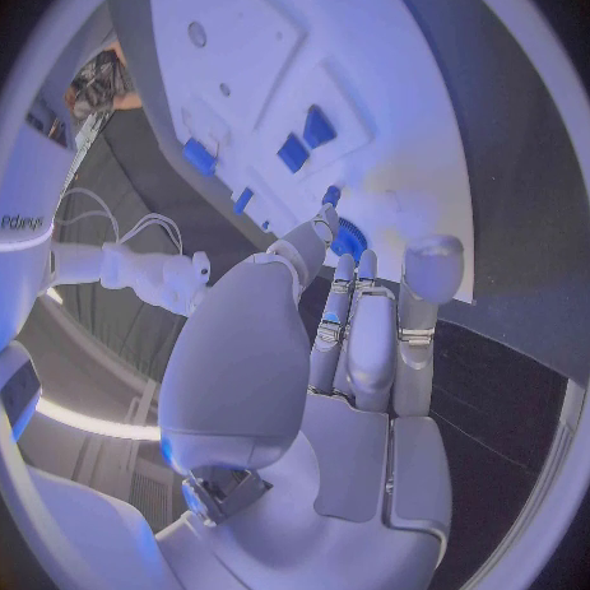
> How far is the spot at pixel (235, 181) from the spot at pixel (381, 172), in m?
0.282 m
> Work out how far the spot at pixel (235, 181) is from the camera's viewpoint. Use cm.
29.9 cm
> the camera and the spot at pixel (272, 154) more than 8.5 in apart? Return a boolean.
false
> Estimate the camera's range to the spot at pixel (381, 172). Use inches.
4.4 in
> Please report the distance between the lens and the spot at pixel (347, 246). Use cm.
20.1 cm
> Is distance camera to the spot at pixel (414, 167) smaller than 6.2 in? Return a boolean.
true
